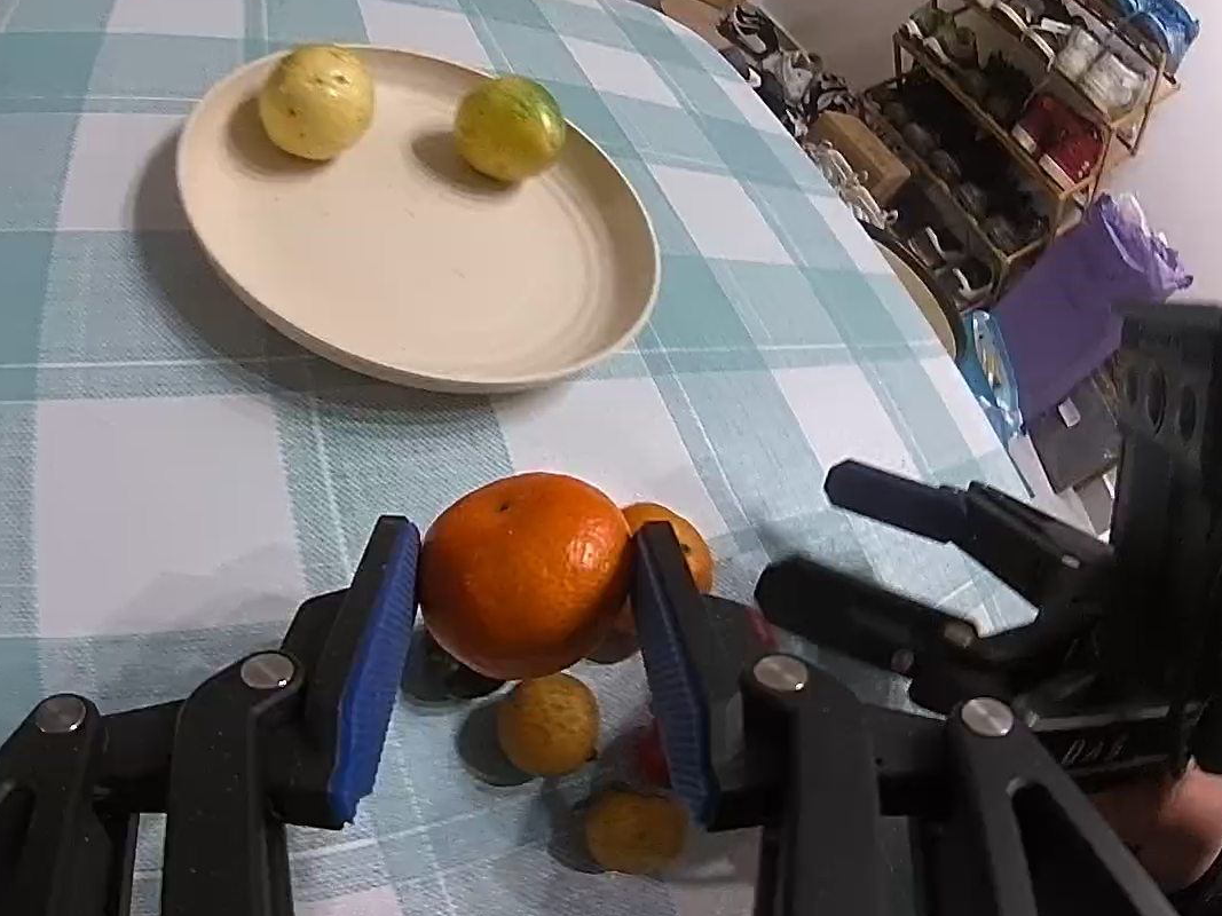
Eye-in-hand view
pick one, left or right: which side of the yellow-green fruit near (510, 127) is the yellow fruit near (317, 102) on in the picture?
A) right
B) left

B

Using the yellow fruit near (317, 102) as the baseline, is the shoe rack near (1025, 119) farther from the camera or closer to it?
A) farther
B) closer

A

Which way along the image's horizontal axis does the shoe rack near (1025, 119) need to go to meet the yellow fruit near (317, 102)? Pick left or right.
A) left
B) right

A

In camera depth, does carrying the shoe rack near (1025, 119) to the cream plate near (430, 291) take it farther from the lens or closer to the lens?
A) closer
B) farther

A

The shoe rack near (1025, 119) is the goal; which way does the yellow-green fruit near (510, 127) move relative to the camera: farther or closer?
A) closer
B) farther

B

